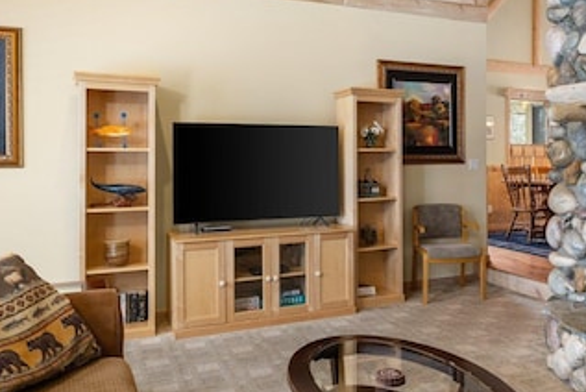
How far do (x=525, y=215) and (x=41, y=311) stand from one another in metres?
7.34

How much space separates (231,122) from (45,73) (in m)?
1.28

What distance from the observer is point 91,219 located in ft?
15.2

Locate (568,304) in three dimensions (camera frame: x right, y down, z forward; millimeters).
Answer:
(1610, 641, 3381)

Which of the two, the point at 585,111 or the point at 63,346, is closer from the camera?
the point at 63,346

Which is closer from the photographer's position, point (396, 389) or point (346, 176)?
point (396, 389)

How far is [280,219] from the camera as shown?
495 centimetres

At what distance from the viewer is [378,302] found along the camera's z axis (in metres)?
5.05

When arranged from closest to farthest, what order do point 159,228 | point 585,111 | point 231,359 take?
1. point 585,111
2. point 231,359
3. point 159,228

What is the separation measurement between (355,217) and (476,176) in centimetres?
153

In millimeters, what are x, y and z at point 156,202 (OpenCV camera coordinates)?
(-964, 40, 4776)

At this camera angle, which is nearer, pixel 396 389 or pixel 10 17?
pixel 396 389

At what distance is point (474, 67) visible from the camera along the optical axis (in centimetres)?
557

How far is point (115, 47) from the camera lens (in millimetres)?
4660

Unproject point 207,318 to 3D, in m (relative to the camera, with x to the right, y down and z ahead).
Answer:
(-0.56, 0.85, 4.49)

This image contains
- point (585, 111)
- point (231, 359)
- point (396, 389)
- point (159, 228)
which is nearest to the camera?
point (396, 389)

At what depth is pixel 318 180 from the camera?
4.92 metres

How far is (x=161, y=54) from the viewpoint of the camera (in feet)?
15.6

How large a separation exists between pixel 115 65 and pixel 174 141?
2.24ft

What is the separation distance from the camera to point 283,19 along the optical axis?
5.01 metres

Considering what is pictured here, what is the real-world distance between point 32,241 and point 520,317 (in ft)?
11.5

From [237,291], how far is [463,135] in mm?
2532

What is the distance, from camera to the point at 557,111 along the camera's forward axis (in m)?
3.35
